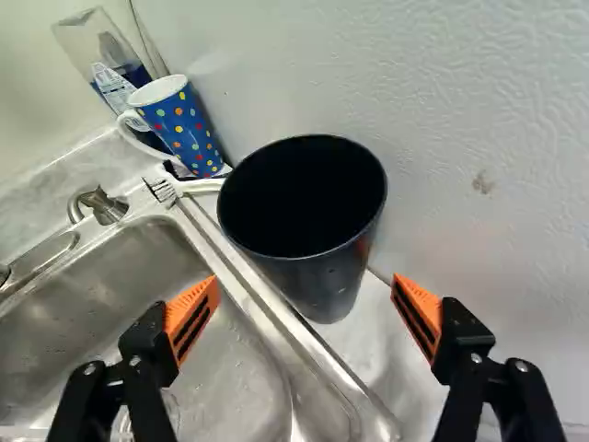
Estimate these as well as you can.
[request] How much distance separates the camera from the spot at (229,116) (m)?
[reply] roughly 0.298 meters
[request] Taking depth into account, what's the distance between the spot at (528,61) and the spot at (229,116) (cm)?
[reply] roughly 30.4 centimeters
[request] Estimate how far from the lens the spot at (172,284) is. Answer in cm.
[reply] roughly 46.6 centimeters
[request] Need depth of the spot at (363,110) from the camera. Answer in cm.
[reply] roughly 13.1 centimeters
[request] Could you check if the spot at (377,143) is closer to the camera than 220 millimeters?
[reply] yes
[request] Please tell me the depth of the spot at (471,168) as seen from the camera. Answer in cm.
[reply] roughly 10.5 centimeters
